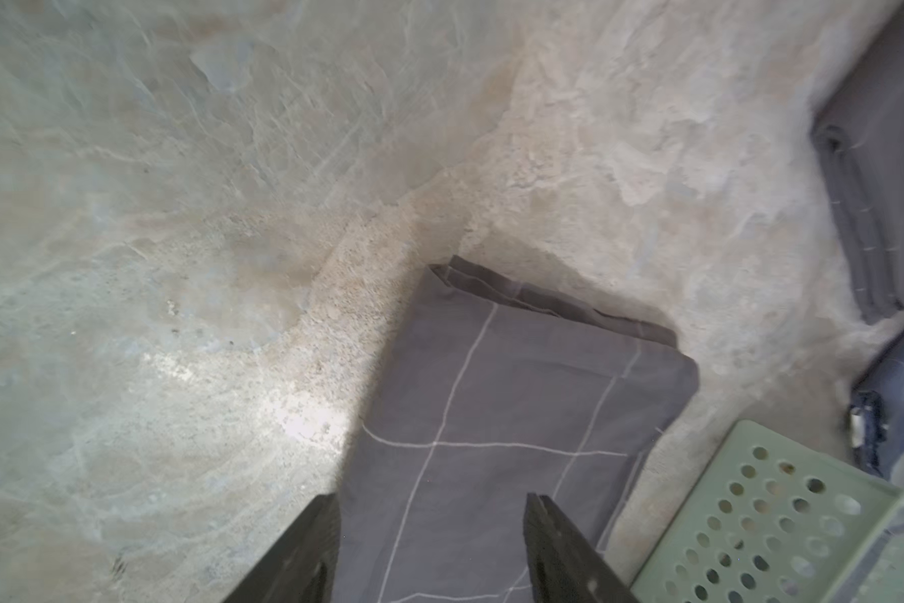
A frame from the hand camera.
How far would the fingers have to move in a straight line to touch the basket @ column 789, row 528?
Options: 0.160m | 0.268m
0.268m
